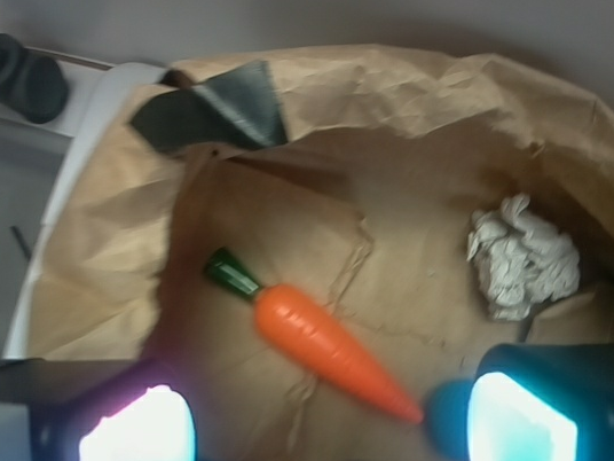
<question>Say the depth of the blue ball near (447, 419).
(A) 18.5 inches
(B) 11.4 inches
(C) 7.0 inches</question>
<answer>(C)</answer>
<question>Going by depth from the camera, is the scrunched white rag near (524, 258) the nearer one relative to the crumpled brown paper bag near (418, 98)?
(A) No
(B) Yes</question>
<answer>(A)</answer>
<question>Where along the depth axis is the point at (0, 275), counting from the camera?
(A) 10.0 inches
(B) 21.8 inches</question>
<answer>(A)</answer>
<question>closer one? the point at (95, 200) / the carrot near (327, 342)
(A) the carrot near (327, 342)
(B) the point at (95, 200)</question>
<answer>(B)</answer>
<question>Depth-wise, the point at (478, 223) or the point at (1, 340): which comes first?
(A) the point at (478, 223)
(B) the point at (1, 340)</question>
<answer>(A)</answer>
<question>How far is the point at (558, 229) away from the crumpled brown paper bag near (418, 98)?
(A) 4.3 inches
(B) 2.7 inches</question>
<answer>(A)</answer>
<question>how far apart the carrot near (327, 342) and the scrunched white rag near (524, 258)
(A) 5.5 inches
(B) 3.8 inches</question>
<answer>(B)</answer>
